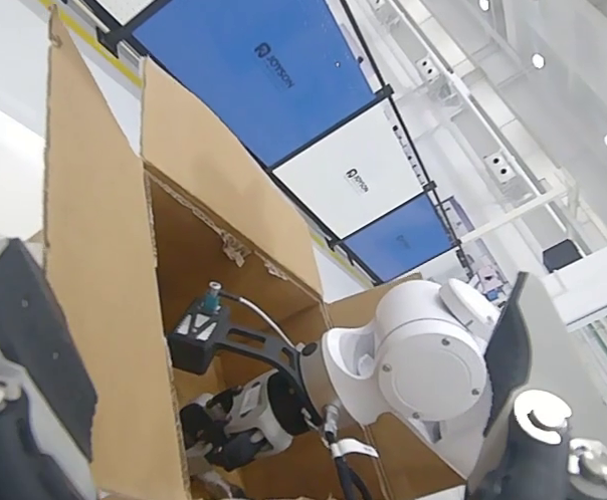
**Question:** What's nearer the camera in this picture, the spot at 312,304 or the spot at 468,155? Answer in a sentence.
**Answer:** The nearer one is the spot at 312,304.

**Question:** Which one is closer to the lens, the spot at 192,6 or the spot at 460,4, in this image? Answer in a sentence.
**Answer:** That would be the spot at 192,6.

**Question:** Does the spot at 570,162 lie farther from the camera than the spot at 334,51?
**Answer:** yep

